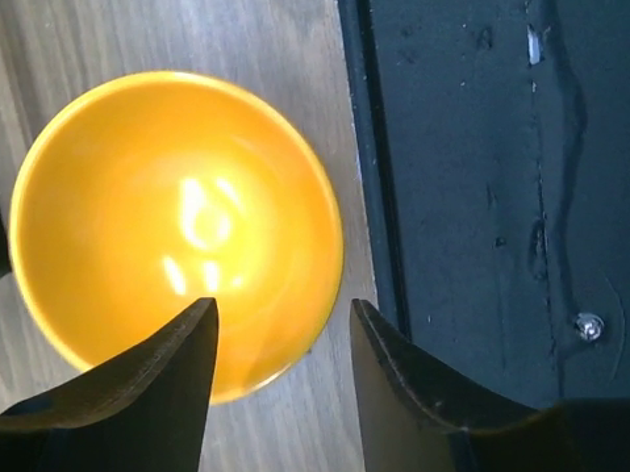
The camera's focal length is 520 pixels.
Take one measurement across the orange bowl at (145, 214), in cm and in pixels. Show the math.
Physical span: about 11.1 cm
Edges: (15, 189), (341, 273)
Span in the image = sqrt((341 - 15)^2 + (273 - 189)^2) = 337 px
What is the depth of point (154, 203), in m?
0.20
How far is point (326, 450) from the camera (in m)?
0.24
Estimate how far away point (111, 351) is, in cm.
18.2
